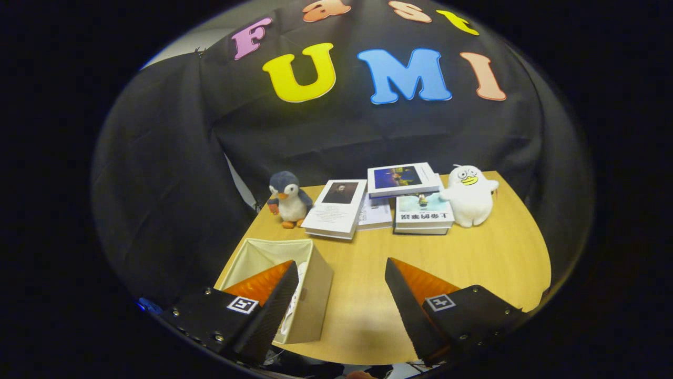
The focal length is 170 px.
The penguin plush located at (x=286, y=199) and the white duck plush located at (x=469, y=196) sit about 57.1 centimetres from each other.
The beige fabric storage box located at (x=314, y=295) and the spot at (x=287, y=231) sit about 36.6 centimetres from each other.
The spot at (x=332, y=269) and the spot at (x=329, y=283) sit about 4.9 centimetres from each other.
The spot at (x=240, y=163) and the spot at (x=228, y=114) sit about 36.9 centimetres from each other.
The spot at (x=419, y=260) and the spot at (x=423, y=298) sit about 38.0 centimetres from each other.
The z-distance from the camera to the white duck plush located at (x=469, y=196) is 38.6 centimetres.
